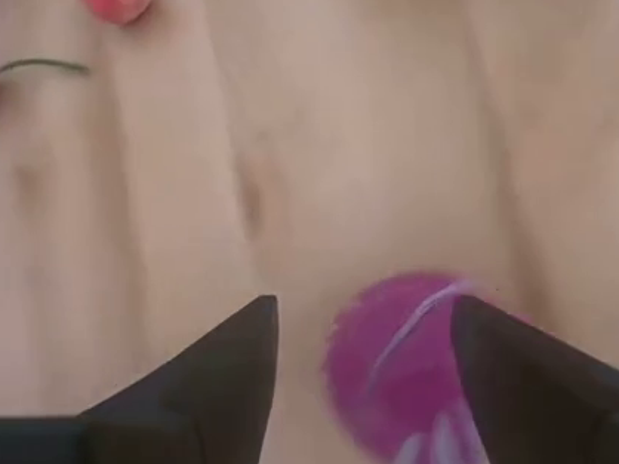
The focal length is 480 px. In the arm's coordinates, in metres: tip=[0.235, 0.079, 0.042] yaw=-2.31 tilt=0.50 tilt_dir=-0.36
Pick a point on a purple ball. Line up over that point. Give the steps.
Purple ball: pixel (407, 371)
Going straight down, the gripper lands at: (387, 300)
Gap right in the image ≈ 0.007 m
Gap up in the image ≈ -0.019 m
Image right, in the arm's axes = (cos(yaw), sin(yaw)) = (cos(-2.31), sin(-2.31)) = (-0.674, -0.739)
Image up, in the arm's axes = (-sin(yaw), cos(yaw)) = (0.739, -0.674)
Move = gap right × image right + gap up × image up = 0.007 × (-0.674, -0.739) + (-0.019) × (0.739, -0.674) = (-0.019, 0.008) m
Goal = tip + move = (0.235, 0.079) + (-0.019, 0.008) = (0.216, 0.087) m
Length of the move = √((-0.019)² + 0.008²) = 0.021 m
Lined up already (within 0.02 m)? 0.021 ≥ 0.02, so no
